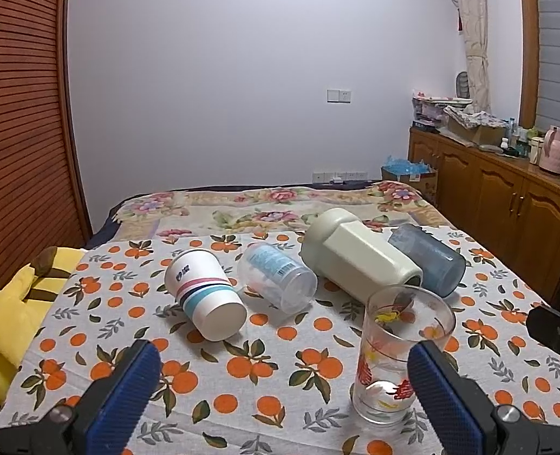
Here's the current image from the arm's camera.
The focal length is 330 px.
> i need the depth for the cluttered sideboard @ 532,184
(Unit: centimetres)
124.7
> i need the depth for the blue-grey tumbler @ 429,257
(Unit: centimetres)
38.6
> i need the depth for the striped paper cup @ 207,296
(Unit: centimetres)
31.0
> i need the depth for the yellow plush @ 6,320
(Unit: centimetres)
39.9
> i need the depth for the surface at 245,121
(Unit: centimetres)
216.1
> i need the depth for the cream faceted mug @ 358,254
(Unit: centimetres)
35.9
